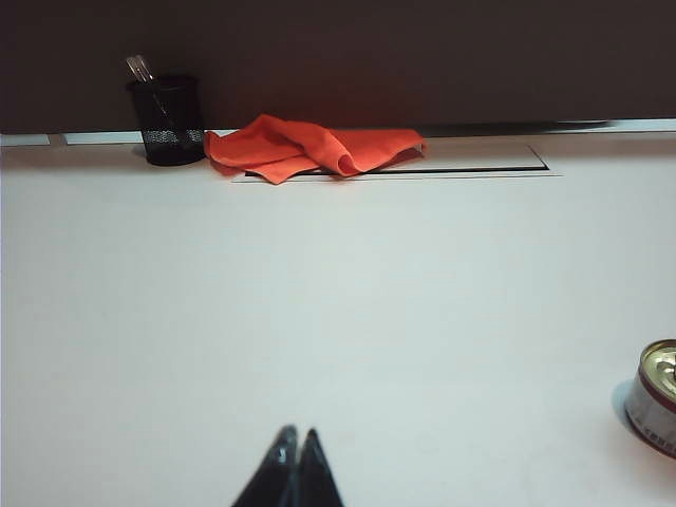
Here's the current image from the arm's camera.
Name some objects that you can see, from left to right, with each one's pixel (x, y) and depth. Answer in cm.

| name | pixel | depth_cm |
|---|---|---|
| black mesh pen holder | [169, 117] | 62.9 |
| red cloth | [275, 149] | 66.0 |
| tin can | [651, 402] | 25.0 |

